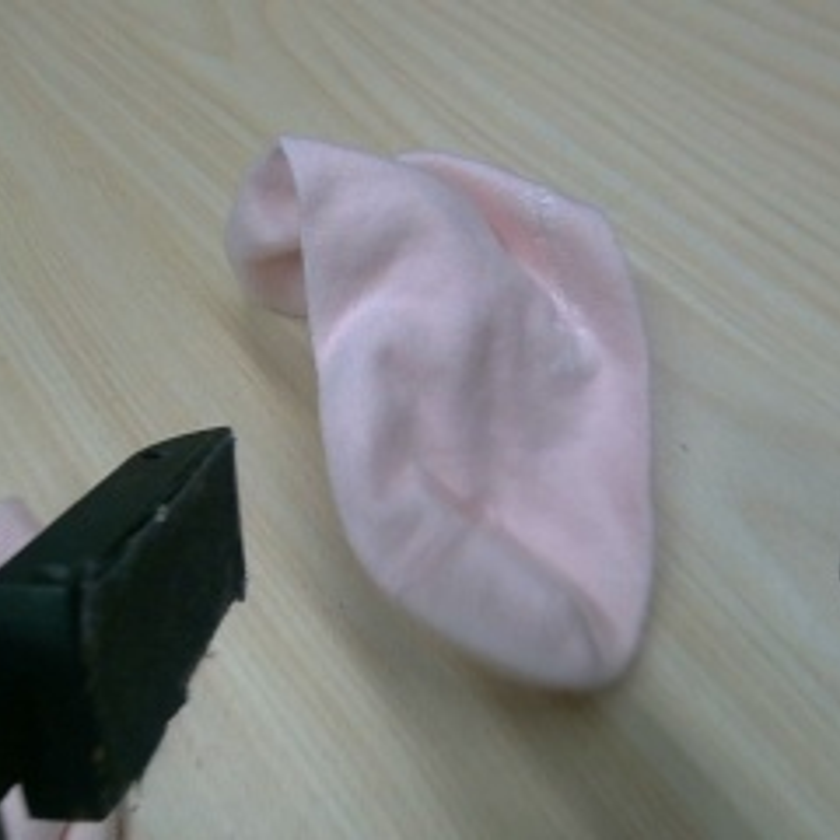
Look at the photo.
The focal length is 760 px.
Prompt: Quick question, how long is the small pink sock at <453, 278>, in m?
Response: 0.110

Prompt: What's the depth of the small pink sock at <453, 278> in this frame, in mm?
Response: 149

